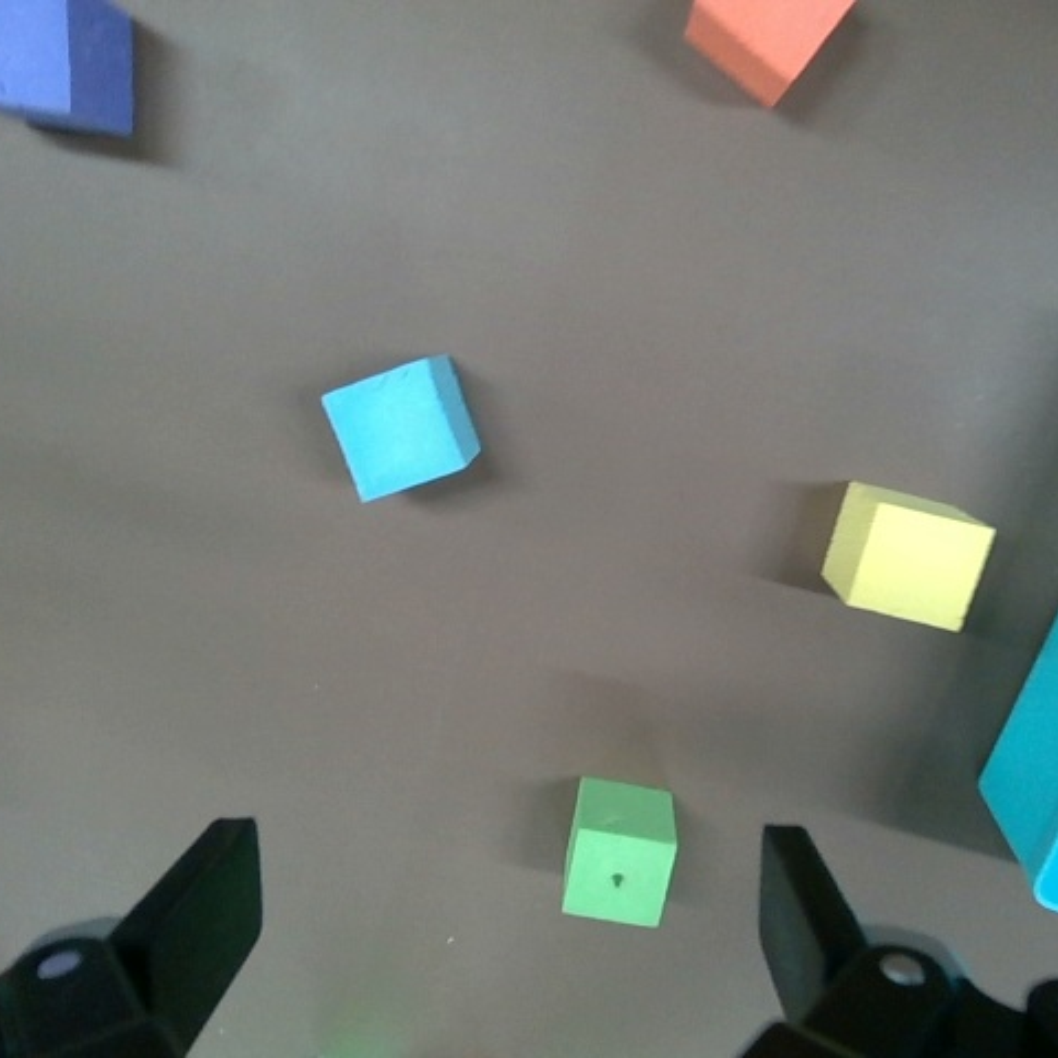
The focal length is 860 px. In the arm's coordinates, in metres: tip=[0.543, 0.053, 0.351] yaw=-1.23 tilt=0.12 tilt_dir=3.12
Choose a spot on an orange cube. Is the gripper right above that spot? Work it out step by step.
Orange cube: at (761, 42)
Where the gripper would land: (576, 495)
Offset right in the picture ~ 0.090 m
Offset up in the picture ~ 0.227 m
Picture right, in the arm's axes = (cos(yaw), sin(yaw)) = (cos(-1.23), sin(-1.23)) = (0.334, -0.942)
Picture up, in the arm's axes = (-sin(yaw), cos(yaw)) = (0.942, 0.334)
Move = offset right * picture right + offset up * picture up = 0.090 * (0.334, -0.942) + 0.227 * (0.942, 0.334) = (0.244, -0.009) m
Goal = tip + move = (0.543, 0.053) + (0.244, -0.009) = (0.787, 0.044) m
Distance to move = sqrt(0.244**2 + (-0.009)**2) = 0.244 m
Lined up (within 0.02 m)? 0.244 >= 0.02, so no
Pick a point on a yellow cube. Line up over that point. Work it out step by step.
Yellow cube: at (904, 556)
Where the gripper would land: (576, 495)
Offset right in the picture ~ 0.174 m
Offset up in the picture ~ -0.020 m
Picture right, in the arm's axes = (cos(yaw), sin(yaw)) = (cos(-1.23), sin(-1.23)) = (0.334, -0.942)
Picture up, in the arm's axes = (-sin(yaw), cos(yaw)) = (0.942, 0.334)
Move = offset right * picture right + offset up * picture up = 0.174 * (0.334, -0.942) + (-0.020) * (0.942, 0.334) = (0.039, -0.171) m
Goal = tip + move = (0.543, 0.053) + (0.039, -0.171) = (0.582, -0.118) m
Distance to move = sqrt(0.039**2 + (-0.171)**2) = 0.175 m
Lined up before moving (within 0.02 m)? 0.175 >= 0.02, so no
